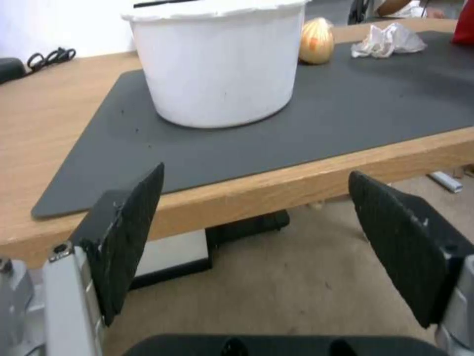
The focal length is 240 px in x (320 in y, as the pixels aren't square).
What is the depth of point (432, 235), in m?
0.08
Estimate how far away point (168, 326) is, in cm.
97.4
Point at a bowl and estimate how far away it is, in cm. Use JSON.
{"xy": [217, 60], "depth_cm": 24.0}
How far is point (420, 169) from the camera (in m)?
0.23
